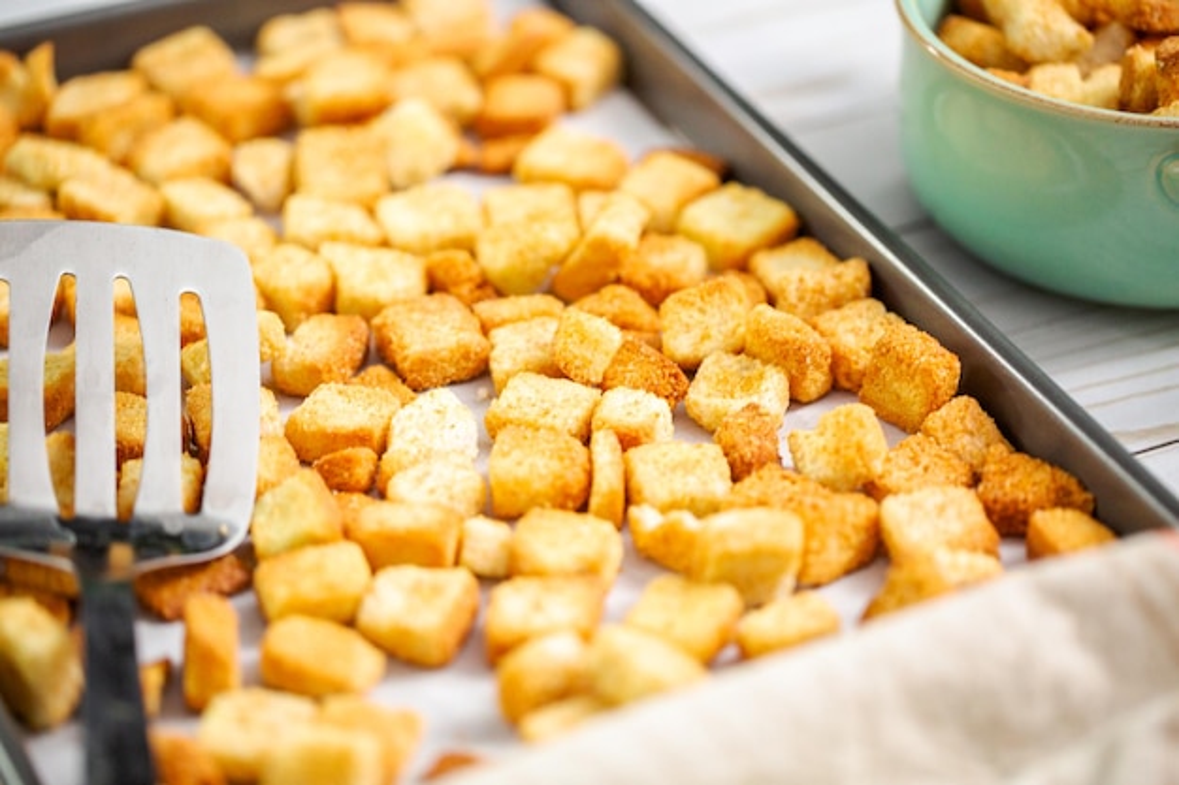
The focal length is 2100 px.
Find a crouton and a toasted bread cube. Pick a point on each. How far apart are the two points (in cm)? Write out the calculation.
Crouton: at (420, 612), depth ≈ 32.9 cm
Toasted bread cube: at (931, 578), depth ≈ 32.6 cm
Offset across the image ≈ 8.0 cm
Depth offset = 32.9 - 32.6 = 0.3 cm
Straight-line distance = sqrt(offset across the image^2 + depth offset^2) = sqrt(8.0^2 + 0.3^2) = 8.0 cm
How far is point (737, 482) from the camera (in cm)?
36.0
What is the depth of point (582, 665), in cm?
31.6
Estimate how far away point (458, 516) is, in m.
0.352
